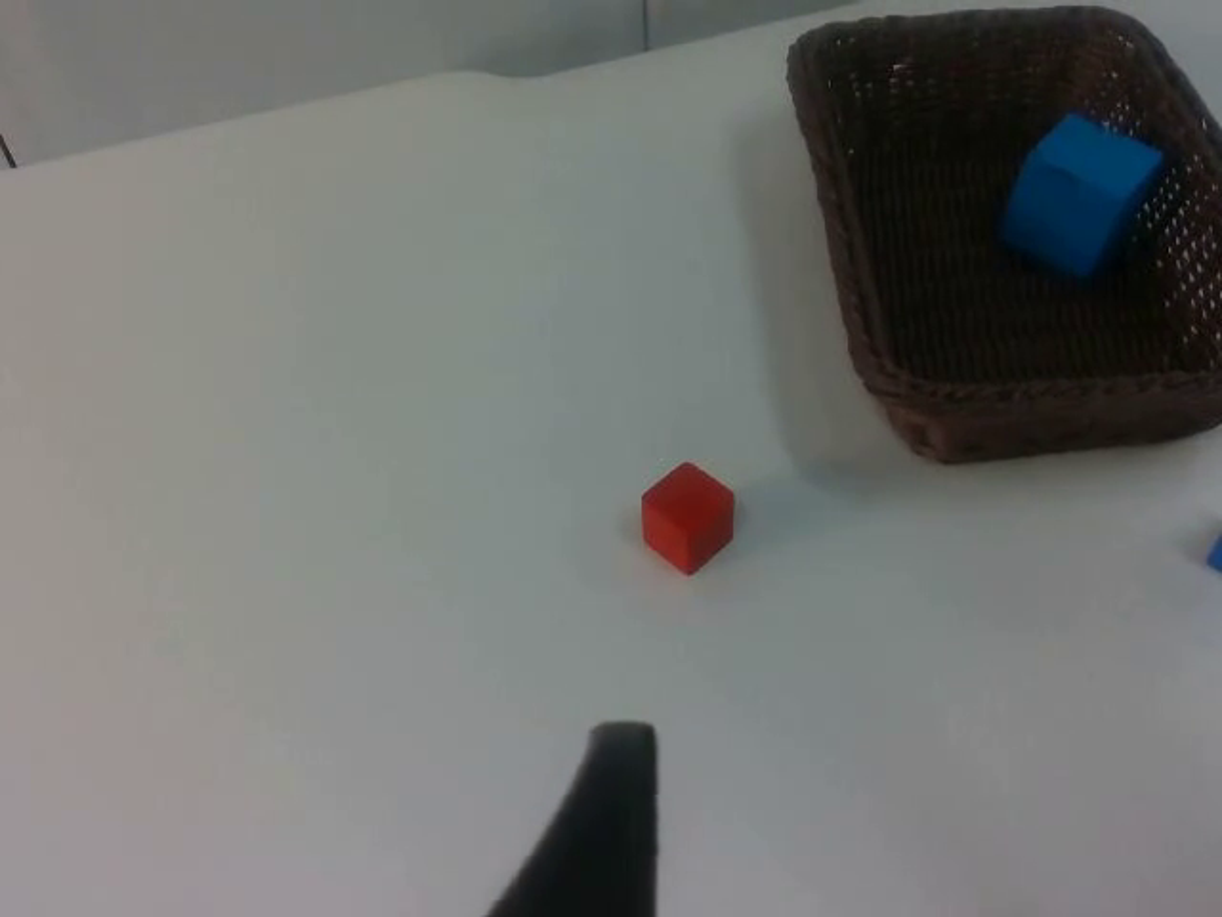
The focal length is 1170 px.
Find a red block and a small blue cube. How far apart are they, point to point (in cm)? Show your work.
Red block: pixel (690, 505), depth ≈ 47.4 cm
Small blue cube: pixel (1083, 182), depth ≈ 54.3 cm
Gap across the image ≈ 23.6 cm
Depth gap = 54.3 - 47.4 = 6.9 cm
Straight-line distance = √(gap across the image² + depth gap²) = √(23.6² + 6.9²) = 24.6 cm
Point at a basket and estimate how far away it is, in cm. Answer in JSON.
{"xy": [995, 358], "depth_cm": 54.9}
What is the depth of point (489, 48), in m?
0.740
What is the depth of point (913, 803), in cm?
42.1
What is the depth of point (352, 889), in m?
0.405
